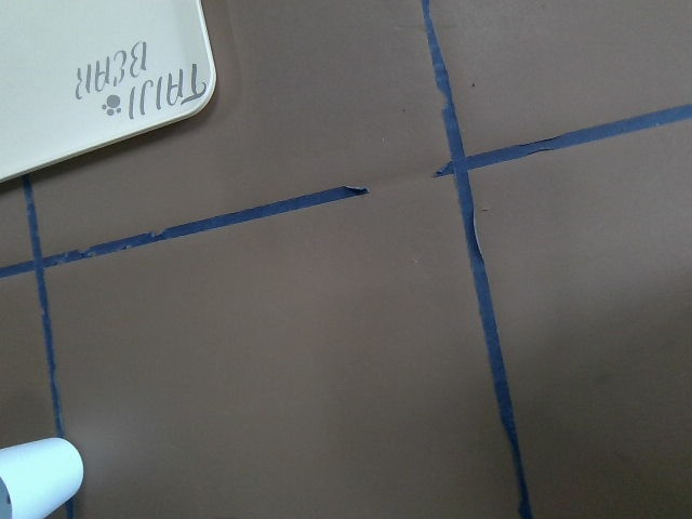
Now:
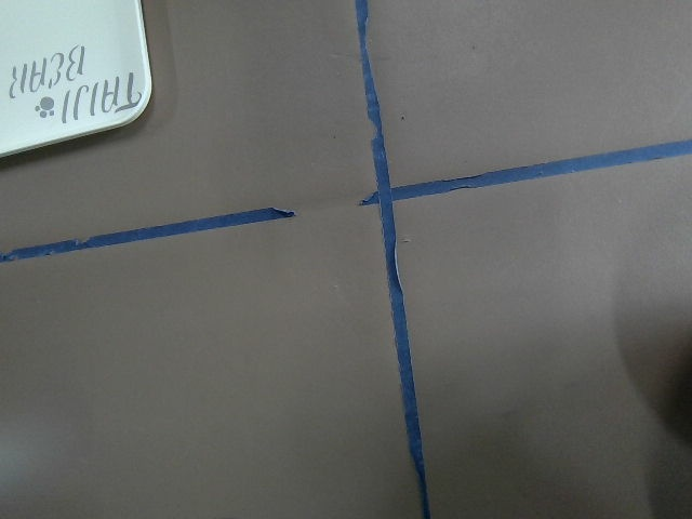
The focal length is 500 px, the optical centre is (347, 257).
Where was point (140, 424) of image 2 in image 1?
[227, 408]
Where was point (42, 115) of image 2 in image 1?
[109, 113]
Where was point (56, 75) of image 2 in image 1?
[120, 72]
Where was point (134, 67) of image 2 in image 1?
[197, 58]
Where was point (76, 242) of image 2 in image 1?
[151, 235]
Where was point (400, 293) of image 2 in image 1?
[482, 263]
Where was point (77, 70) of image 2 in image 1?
[140, 66]
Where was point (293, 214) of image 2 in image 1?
[366, 191]
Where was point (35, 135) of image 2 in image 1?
[104, 133]
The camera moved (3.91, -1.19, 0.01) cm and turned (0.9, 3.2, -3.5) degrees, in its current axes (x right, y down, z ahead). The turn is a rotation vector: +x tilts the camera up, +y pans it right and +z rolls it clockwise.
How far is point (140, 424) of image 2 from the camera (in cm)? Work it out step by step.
In image 1: (227, 408)
Lens distortion: small
Corrected for the turn = (227, 408) rotated by (-0.9, -3.2, 3.5) degrees = (187, 410)
Disparity in x = 187 - 140 = 47 px
Pixels from centre = 187 - 347 = -160 px
Depth = (focal length × move right - pixels from centre × move ahead) / disparity = (500 × 3.91 - (-160) × 0.01) / 47 = (1955 - (-1.6)) / 47 = 1956.6 / 47 = 41.6 cm
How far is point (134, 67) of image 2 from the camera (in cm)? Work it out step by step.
In image 1: (197, 58)
Lens distortion: small
Corrected for the turn = (197, 58) rotated by (-0.9, -3.2, 3.5) degrees = (180, 54)
Disparity in x = 180 - 134 = 46 px
Pixels from centre = 180 - 347 = -167 px
Depth = (focal length × move right - pixels from centre × move ahead) / disparity = (500 × 3.91 - (-167) × 0.01) / 46 = (1955 - (-1.67)) / 46 = 1956.67 / 46 = 42.5 cm
